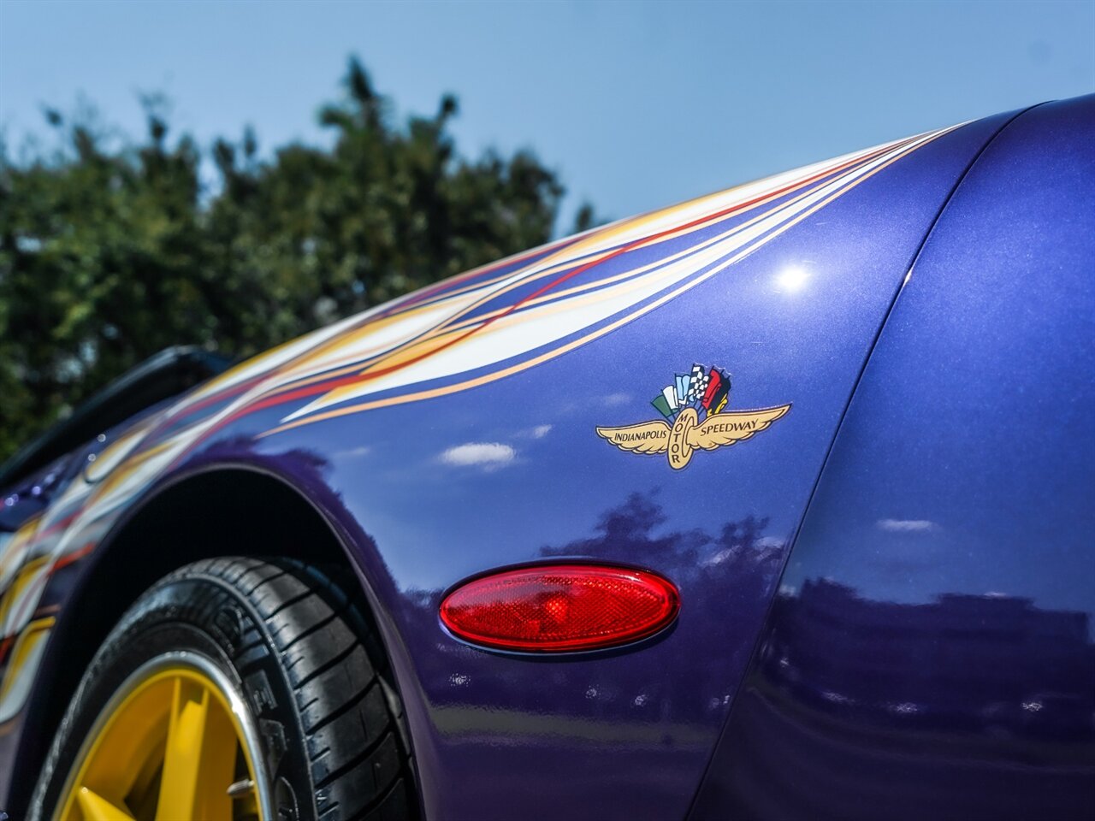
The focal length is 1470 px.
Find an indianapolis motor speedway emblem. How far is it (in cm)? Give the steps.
Location: (691, 419)
Edge pixels: (601, 437), (787, 404)
Size in the image = √((787 − 601)² + (437 − 404)²) = 189 px
Actual size ≈ 12.8 cm
Distance from the camera = focal length × actual size ÷ size in the image = 1470 × 12.8 ÷ 189 = 99.6 cm
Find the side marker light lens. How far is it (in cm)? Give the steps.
Location: (561, 606)
Edge pixels: (440, 613), (679, 602)
Size in the image = √((679 − 440)² + (613 − 602)²) = 239 px
Actual size ≈ 16.2 cm
Distance from the camera = focal length × actual size ÷ size in the image = 1470 × 16.2 ÷ 239 = 99.6 cm
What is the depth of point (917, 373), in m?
0.94
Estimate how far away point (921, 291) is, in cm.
96.3
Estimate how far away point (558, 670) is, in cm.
98.9
